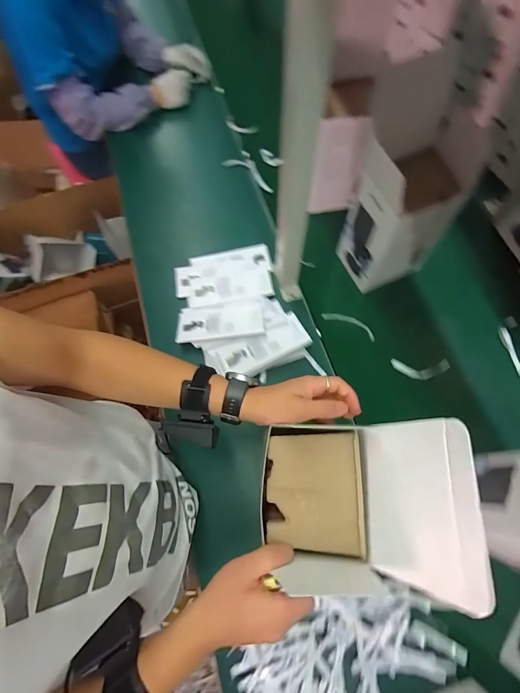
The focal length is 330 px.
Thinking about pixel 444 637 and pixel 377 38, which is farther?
pixel 377 38

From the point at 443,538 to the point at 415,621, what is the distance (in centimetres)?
35.2

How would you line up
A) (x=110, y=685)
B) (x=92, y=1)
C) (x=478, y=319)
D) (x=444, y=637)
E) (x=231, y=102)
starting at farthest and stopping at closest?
(x=231, y=102) > (x=478, y=319) > (x=92, y=1) > (x=444, y=637) > (x=110, y=685)

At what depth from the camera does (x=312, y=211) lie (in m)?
0.837

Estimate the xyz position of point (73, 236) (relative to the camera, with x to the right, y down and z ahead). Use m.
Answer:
(-0.675, -0.398, 1.203)

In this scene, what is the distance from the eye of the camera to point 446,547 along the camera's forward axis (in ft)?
0.929

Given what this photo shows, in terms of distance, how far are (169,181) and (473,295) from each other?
1006mm

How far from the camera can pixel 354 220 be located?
2.150 ft

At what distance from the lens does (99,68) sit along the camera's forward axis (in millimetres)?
886

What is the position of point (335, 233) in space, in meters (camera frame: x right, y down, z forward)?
(0.192, -0.287, 0.836)

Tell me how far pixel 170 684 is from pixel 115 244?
1161 millimetres

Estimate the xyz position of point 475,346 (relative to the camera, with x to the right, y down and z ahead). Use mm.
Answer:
(727, 0, 1111)

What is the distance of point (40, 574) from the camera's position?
0.852 feet

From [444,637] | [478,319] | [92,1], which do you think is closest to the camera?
[444,637]

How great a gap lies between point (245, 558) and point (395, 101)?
0.809m

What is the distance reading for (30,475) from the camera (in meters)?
0.272

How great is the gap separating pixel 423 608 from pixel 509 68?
108.0 centimetres

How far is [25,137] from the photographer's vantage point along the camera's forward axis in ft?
4.855

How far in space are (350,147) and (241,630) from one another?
789 mm

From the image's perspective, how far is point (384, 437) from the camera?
363 mm

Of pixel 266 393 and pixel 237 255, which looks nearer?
pixel 266 393

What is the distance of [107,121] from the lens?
0.914 metres

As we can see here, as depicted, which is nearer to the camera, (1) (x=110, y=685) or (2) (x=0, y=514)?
(2) (x=0, y=514)
